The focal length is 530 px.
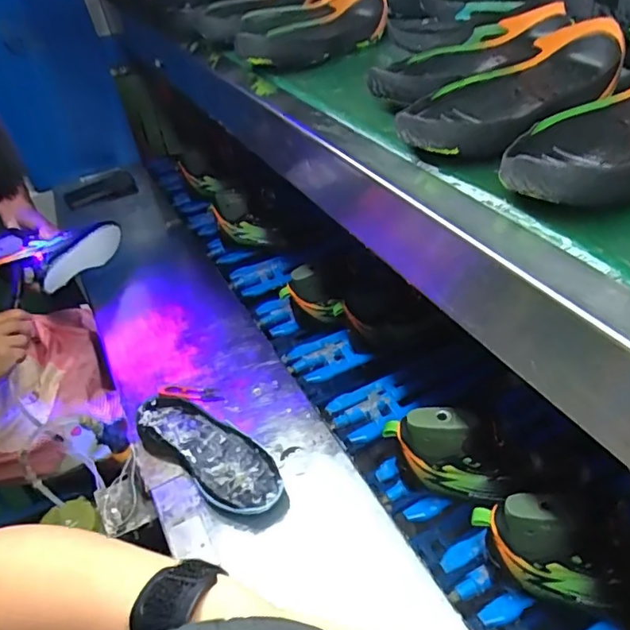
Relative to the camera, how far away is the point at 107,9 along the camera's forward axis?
1.270 meters

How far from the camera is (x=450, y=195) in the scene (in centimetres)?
42.8

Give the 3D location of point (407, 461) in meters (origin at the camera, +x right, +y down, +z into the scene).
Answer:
(0.113, 0.178, 0.632)

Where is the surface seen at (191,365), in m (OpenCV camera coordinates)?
(-0.199, 0.082, 0.873)

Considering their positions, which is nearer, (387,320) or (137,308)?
(387,320)

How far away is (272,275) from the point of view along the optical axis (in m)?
1.105

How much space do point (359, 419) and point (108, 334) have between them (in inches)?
18.83

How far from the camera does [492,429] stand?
587mm

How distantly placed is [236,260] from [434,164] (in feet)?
2.622

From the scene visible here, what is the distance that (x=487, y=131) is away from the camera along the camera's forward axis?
16.11 inches

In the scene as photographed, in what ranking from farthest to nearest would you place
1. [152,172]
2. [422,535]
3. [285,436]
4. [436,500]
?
[152,172] → [422,535] → [285,436] → [436,500]

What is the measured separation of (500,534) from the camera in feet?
1.708

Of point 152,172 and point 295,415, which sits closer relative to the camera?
point 295,415

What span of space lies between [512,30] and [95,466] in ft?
3.112

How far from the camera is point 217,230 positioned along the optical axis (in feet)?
4.145

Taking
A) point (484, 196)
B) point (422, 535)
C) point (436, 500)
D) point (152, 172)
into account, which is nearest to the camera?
point (484, 196)

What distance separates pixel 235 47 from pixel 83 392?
0.674 meters

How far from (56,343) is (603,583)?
1.055 meters

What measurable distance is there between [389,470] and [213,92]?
1.918ft

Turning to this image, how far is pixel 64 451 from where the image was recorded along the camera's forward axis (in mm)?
971

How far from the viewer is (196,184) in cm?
134.3

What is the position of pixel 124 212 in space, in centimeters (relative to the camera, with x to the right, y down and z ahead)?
(-48.4, -25.9, 141.1)
